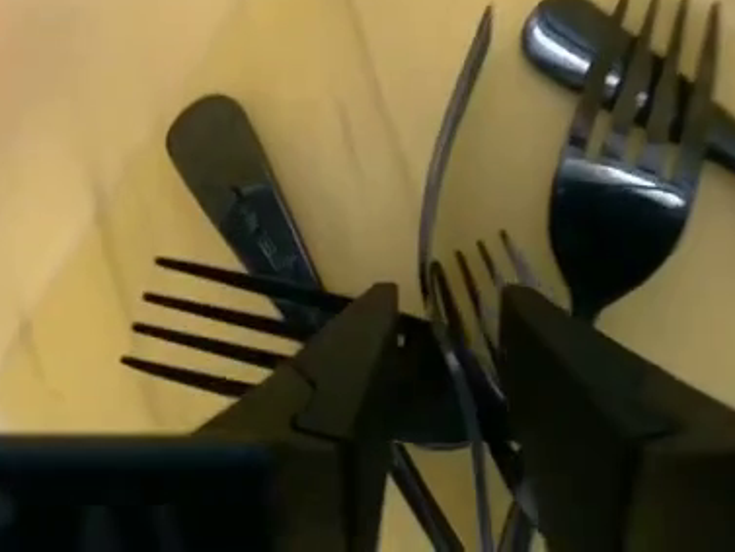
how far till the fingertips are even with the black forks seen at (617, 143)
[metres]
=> 0.019m
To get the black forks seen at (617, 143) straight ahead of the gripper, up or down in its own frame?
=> Up
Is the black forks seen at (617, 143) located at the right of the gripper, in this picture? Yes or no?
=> Yes
